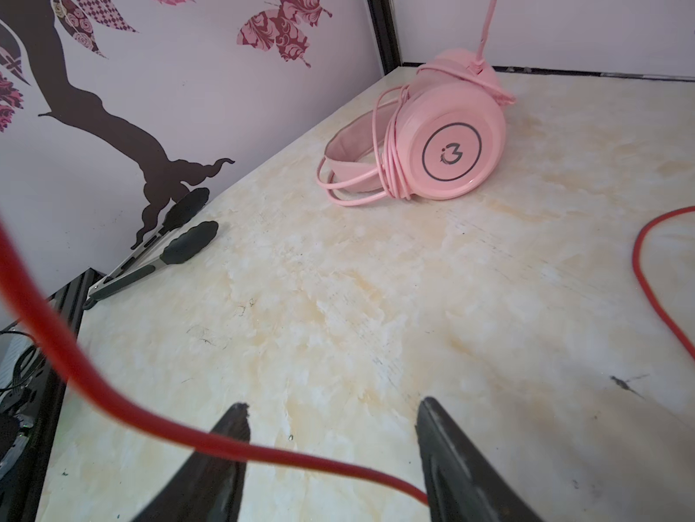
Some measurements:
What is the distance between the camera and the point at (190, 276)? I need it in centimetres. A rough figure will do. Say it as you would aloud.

thirty-nine centimetres

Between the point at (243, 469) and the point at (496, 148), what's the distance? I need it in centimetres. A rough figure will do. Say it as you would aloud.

twenty-nine centimetres

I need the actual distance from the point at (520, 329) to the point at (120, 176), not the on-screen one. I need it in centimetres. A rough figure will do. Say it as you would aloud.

sixty-two centimetres

